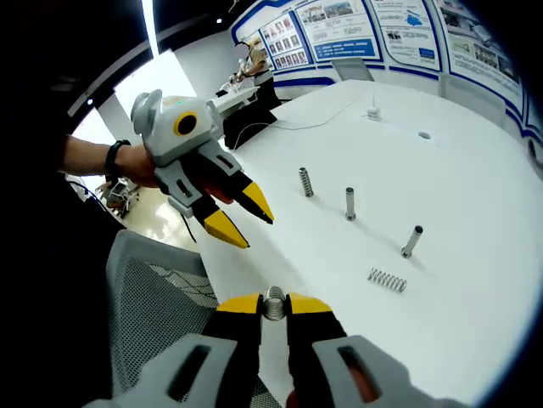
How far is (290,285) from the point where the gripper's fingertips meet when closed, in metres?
0.11

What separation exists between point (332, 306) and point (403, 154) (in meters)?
0.34

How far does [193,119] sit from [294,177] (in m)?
0.26

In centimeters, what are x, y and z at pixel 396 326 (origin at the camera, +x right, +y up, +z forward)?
(14.1, -13.5, 13.7)

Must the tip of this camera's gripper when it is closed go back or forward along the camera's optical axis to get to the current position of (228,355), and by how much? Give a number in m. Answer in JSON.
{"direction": "back", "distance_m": 0.080}

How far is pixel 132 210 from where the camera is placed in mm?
2803

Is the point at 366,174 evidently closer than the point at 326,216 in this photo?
No

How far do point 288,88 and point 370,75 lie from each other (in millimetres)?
2234

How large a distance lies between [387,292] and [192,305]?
0.29 metres

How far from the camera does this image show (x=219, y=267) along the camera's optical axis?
283mm

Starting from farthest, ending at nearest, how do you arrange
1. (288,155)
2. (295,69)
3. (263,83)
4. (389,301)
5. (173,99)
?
(295,69), (263,83), (288,155), (389,301), (173,99)

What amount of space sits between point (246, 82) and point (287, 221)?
97.68 inches

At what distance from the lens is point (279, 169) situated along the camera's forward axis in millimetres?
410

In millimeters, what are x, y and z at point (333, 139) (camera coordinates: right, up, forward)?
(152, 184, 424)

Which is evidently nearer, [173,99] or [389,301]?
[173,99]

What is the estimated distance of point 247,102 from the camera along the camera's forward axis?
1896 millimetres

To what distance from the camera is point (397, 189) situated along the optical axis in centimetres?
25.9

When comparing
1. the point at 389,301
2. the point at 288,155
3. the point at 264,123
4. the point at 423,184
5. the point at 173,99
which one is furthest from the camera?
the point at 264,123

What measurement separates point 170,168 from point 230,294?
193mm

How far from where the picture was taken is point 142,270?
0.699 ft

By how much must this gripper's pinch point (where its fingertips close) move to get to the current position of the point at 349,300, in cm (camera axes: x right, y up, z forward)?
(8.7, -4.8, 5.9)

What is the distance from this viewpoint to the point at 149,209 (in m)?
2.47

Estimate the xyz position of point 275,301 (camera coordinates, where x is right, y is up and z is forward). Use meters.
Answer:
(0.000, -0.058, 0.105)

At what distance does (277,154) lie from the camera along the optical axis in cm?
46.4

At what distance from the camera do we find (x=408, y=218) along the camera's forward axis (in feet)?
0.72

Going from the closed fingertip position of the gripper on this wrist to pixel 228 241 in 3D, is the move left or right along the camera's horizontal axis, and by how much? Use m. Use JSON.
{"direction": "left", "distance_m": 0.049}

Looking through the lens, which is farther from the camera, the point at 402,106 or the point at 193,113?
the point at 402,106
